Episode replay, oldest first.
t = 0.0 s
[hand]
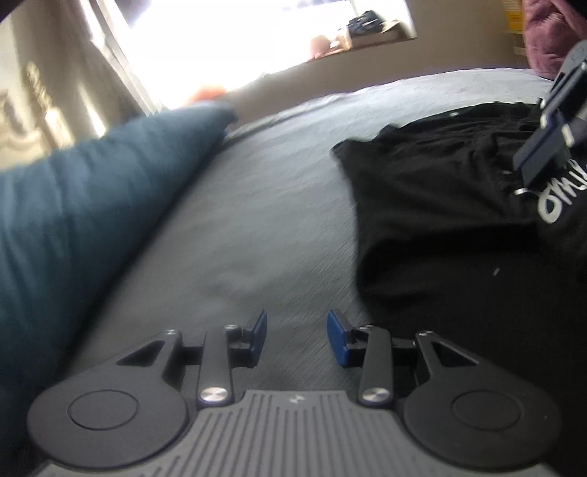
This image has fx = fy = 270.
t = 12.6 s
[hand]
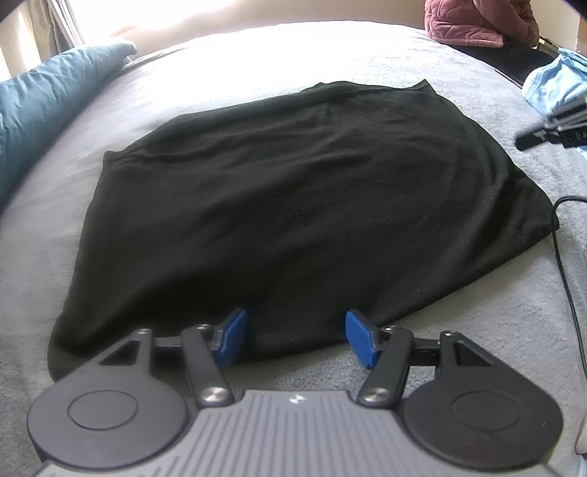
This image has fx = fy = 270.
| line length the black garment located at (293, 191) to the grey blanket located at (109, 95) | 58.6 centimetres |
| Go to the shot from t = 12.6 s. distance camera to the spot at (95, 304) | 15.9 centimetres |
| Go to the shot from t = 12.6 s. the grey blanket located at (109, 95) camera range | 44.7 centimetres |
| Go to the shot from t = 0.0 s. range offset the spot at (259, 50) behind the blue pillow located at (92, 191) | 126.7 centimetres |
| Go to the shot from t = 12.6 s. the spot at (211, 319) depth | 15.8 centimetres |
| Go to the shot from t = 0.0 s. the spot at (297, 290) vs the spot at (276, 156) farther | the spot at (276, 156) |
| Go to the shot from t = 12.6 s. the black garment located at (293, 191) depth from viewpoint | 20.3 centimetres |
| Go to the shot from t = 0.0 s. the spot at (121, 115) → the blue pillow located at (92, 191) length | 109.2 centimetres |
